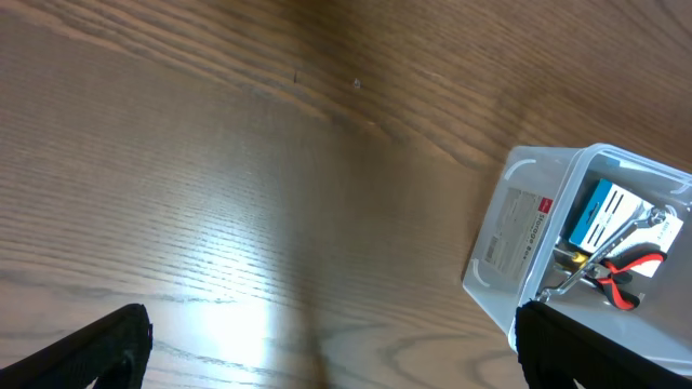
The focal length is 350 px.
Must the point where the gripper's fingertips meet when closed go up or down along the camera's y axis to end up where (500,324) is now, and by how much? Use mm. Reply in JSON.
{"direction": "down", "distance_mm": 79}

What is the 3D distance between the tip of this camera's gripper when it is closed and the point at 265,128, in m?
0.23

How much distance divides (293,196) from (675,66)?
44.6cm

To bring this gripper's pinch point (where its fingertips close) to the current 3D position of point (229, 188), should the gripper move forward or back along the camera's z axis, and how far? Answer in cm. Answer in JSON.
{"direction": "forward", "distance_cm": 20.6}

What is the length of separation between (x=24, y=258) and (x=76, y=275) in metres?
0.04

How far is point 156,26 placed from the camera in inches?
10.28

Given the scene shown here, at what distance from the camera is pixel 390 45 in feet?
1.01

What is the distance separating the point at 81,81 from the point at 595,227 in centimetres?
49.5

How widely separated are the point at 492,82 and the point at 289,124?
201 mm

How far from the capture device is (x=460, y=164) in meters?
0.35

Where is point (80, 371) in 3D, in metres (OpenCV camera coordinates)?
(-0.052, 0.034, 0.067)

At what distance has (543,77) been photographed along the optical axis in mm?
352

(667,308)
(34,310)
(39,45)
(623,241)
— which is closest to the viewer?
(39,45)

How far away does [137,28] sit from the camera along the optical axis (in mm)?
258

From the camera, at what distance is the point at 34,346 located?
29.2cm

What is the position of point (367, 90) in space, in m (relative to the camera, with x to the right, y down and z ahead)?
(0.016, -0.094, 0.311)

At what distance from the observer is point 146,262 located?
0.30m

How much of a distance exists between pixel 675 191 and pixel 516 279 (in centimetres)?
29.1

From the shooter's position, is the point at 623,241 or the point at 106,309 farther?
the point at 623,241

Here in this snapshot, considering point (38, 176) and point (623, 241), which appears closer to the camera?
point (38, 176)

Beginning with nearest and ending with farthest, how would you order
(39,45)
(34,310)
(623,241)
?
(39,45), (34,310), (623,241)

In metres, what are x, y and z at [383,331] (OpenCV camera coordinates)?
(0.037, 0.145, 0.374)

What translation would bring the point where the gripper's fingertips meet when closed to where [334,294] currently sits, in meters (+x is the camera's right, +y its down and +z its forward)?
(-0.013, 0.064, 0.254)

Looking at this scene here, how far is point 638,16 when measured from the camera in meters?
0.36

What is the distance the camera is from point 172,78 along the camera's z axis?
0.891ft

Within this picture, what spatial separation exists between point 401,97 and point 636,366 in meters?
0.29

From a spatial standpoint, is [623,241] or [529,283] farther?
[623,241]
